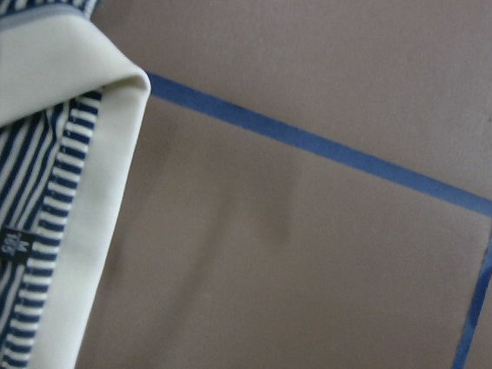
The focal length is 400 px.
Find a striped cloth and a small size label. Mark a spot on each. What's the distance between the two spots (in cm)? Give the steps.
Striped cloth: at (23, 163), depth ≈ 16.5 cm
Small size label: at (14, 244), depth ≈ 16.7 cm
Offset across the image ≈ 3.4 cm
Depth offset = 16.7 - 16.5 = 0.2 cm
Distance = sqrt(offset across the image^2 + depth offset^2) = sqrt(3.4^2 + 0.2^2) = 3.4 cm
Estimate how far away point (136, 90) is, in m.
0.173
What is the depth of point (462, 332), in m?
0.258
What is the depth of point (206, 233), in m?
0.200
